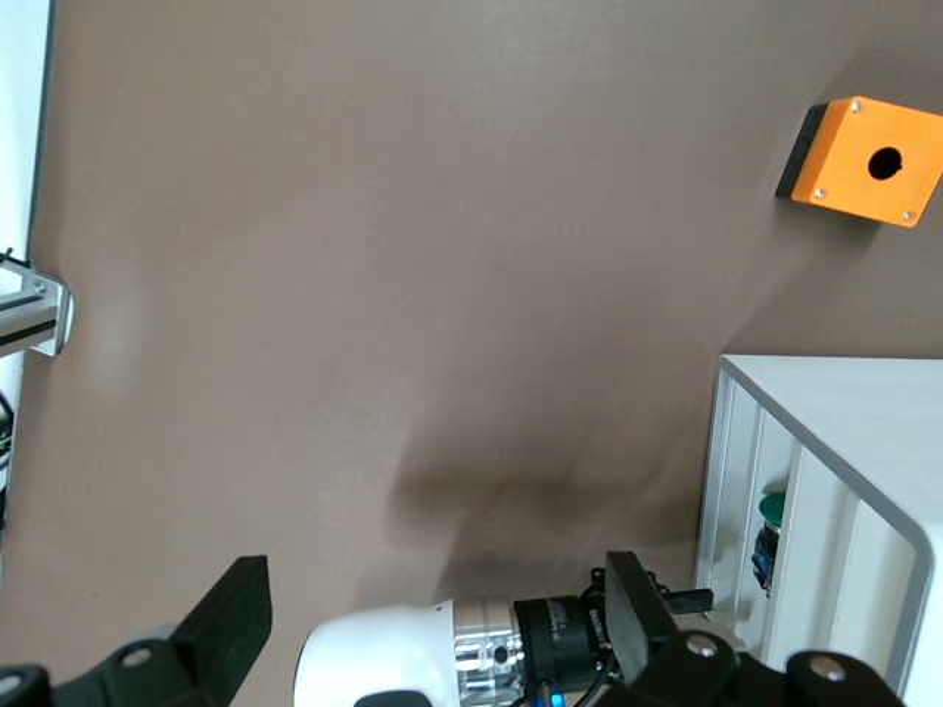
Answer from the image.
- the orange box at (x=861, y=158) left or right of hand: right
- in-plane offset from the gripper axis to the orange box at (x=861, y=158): right 28.0 centimetres, up 16.9 centimetres
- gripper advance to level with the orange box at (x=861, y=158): 24.4 centimetres
